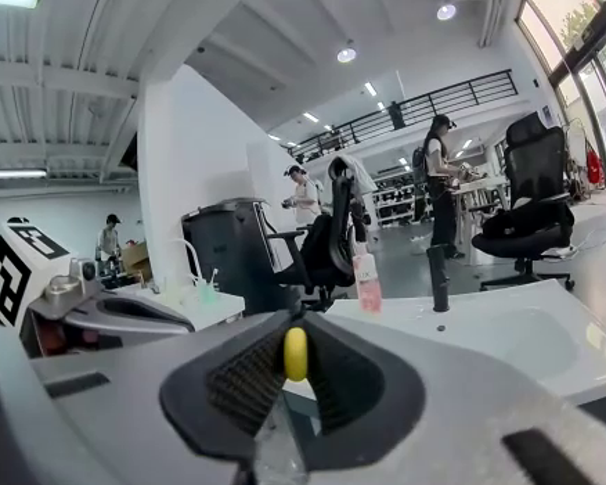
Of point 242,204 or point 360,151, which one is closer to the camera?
point 242,204

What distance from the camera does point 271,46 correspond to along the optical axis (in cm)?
350.7

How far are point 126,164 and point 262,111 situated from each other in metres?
4.572

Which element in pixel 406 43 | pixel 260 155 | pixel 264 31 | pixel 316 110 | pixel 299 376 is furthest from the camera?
pixel 316 110

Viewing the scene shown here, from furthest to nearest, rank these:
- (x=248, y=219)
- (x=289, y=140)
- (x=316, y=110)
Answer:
(x=289, y=140), (x=316, y=110), (x=248, y=219)

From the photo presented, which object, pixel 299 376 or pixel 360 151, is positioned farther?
pixel 360 151

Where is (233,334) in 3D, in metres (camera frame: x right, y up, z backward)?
(-0.029, -0.040, -0.085)

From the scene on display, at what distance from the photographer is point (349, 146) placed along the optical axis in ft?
18.543

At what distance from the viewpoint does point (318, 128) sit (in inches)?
238.40

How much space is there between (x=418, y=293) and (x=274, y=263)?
1277 millimetres

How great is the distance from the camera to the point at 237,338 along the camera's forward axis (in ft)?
0.268

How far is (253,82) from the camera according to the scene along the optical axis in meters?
4.687

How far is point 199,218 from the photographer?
151.4 cm

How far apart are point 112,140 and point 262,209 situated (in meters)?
2.514

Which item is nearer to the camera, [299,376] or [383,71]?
[299,376]

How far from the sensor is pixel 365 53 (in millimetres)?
3989

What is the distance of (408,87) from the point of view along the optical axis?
4252 millimetres

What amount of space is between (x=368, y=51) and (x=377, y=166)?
3.290 metres

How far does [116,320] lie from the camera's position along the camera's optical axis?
5.00 inches

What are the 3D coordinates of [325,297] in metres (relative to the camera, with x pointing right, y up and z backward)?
(0.167, -0.403, -1.528)

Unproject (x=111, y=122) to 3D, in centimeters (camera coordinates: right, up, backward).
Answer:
(-256.9, 148.6, -186.7)

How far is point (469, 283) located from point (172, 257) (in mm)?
2409

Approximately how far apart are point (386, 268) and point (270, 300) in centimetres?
164.8
